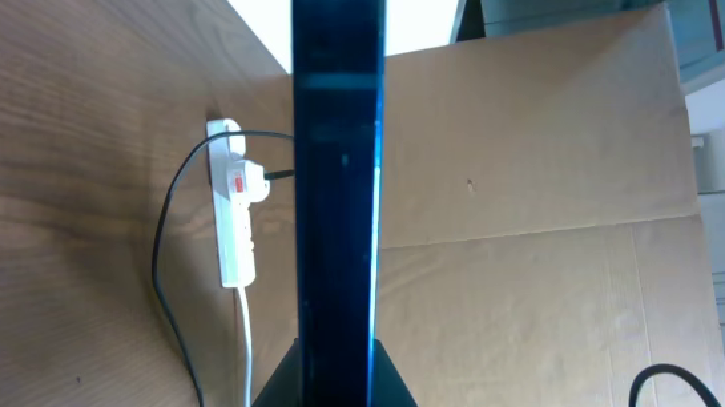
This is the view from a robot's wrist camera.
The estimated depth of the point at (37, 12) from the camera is 280 mm.
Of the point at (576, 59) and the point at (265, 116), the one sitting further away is the point at (576, 59).
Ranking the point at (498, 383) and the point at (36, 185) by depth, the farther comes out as the point at (498, 383).
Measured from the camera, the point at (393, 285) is 942 mm away.
